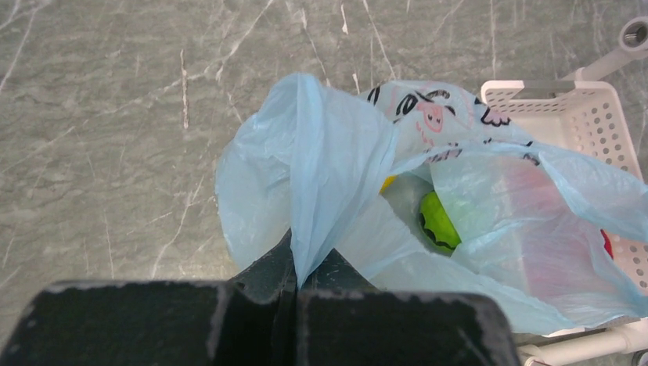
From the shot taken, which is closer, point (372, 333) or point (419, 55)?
point (372, 333)

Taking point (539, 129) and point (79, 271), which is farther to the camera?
point (539, 129)

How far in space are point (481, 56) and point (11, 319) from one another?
2.199 ft

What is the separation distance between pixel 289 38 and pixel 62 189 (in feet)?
1.067

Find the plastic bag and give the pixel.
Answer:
[339,152]

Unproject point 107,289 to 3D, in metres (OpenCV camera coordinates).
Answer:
(-0.022, 0.011, 0.034)

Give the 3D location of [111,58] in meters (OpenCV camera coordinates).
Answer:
(-0.254, -0.149, 0.402)

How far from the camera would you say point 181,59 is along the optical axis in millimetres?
420

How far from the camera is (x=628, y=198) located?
0.278 m

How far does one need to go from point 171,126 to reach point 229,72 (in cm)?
10.0

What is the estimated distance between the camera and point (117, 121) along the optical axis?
0.388 meters

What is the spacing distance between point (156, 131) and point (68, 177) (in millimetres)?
103

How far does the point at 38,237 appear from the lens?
346mm

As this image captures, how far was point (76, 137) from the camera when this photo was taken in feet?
1.229

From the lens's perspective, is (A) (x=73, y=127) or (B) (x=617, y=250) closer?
(A) (x=73, y=127)

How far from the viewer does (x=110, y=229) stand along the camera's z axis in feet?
1.188

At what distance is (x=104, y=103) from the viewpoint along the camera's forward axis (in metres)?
0.389

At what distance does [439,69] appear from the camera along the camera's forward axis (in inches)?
19.66
